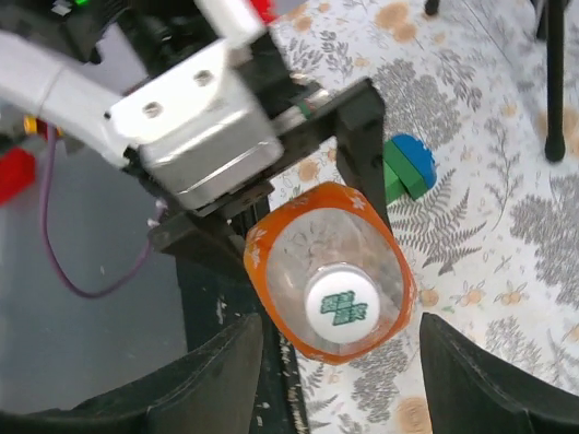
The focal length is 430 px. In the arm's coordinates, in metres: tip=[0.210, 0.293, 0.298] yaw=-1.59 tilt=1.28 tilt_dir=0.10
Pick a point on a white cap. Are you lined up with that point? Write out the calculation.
White cap: pixel (341, 301)
Going straight down, the gripper lands at: (361, 335)
Gap right in the image ≈ -0.005 m
Gap up in the image ≈ 0.013 m
Image right, in the arm's axes = (cos(yaw), sin(yaw)) = (cos(-1.59), sin(-1.59)) = (-0.019, -1.000)
Image up, in the arm's axes = (-sin(yaw), cos(yaw)) = (1.000, -0.019)
Move = gap right × image right + gap up × image up = -0.005 × (-0.019, -1.000) + 0.013 × (1.000, -0.019) = (0.013, 0.005) m
Goal = tip + move = (0.210, 0.293) + (0.013, 0.005) = (0.223, 0.298) m
Length of the move = √(0.013² + 0.005²) = 0.014 m
Lined up (within 0.02 m)? 0.014 < 0.02, so yes
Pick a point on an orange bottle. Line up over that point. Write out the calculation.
Orange bottle: pixel (329, 272)
Going straight down, the gripper lands at: (361, 335)
Gap right in the image ≈ -0.008 m
Gap up in the image ≈ 0.023 m
Image right, in the arm's axes = (cos(yaw), sin(yaw)) = (cos(-1.59), sin(-1.59)) = (-0.019, -1.000)
Image up, in the arm's axes = (-sin(yaw), cos(yaw)) = (1.000, -0.019)
Move = gap right × image right + gap up × image up = -0.008 × (-0.019, -1.000) + 0.023 × (1.000, -0.019) = (0.023, 0.008) m
Goal = tip + move = (0.210, 0.293) + (0.023, 0.008) = (0.233, 0.301) m
Length of the move = √(0.023² + 0.008²) = 0.024 m
Lined up before the move (within 0.02 m)? 0.024 ≥ 0.02, so no
